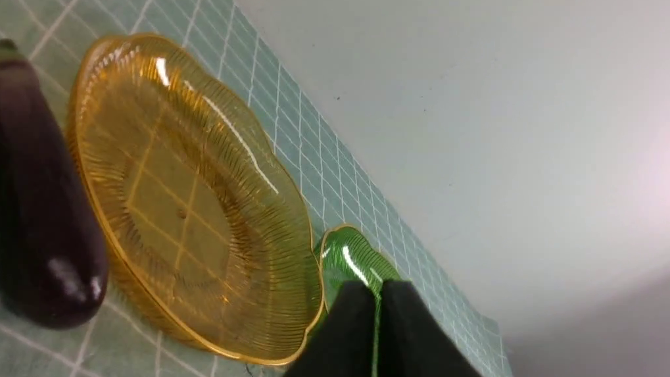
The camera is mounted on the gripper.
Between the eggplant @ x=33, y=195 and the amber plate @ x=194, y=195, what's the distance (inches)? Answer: 7 inches.
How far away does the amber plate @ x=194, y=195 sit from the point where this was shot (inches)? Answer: 18 inches.
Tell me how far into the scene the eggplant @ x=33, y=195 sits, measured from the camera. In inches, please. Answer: 11 inches.
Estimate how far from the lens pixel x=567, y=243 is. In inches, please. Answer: 40 inches.
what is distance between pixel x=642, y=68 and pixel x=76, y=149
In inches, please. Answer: 29 inches.
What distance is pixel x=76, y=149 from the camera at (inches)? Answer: 12 inches.
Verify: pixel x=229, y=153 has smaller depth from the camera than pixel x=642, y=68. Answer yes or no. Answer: Yes.
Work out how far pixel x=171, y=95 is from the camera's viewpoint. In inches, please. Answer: 18 inches.
